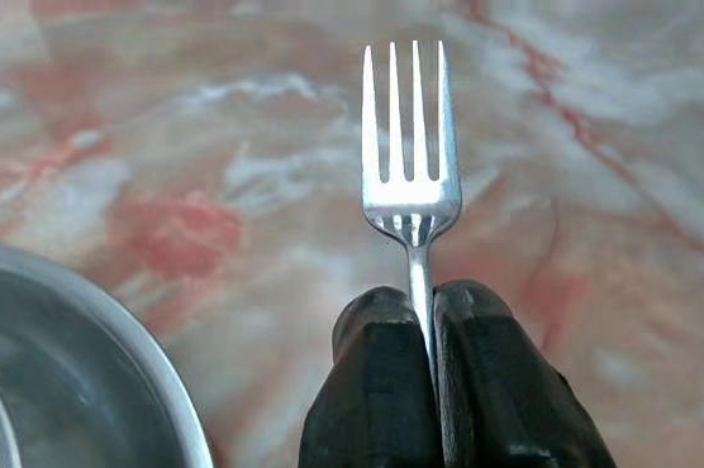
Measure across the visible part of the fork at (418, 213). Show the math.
Actual span ≈ 2.3 cm
Opposite edges: (365, 215), (459, 213)
Span in pixels = √((459 − 365)² + (215 − 213)²) = 94 px
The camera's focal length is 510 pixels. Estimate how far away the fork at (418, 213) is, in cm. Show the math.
Depth = focal length × actual span / span in pixels = 510 × 2.3 / 94 = 12.5 cm
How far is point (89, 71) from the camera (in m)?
0.256
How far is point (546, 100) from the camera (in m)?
0.235
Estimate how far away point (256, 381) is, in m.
0.144
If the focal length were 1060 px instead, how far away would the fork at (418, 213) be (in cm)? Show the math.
Depth = focal length × actual span / span in pixels = 1060 × 2.3 / 94 = 25.9 cm
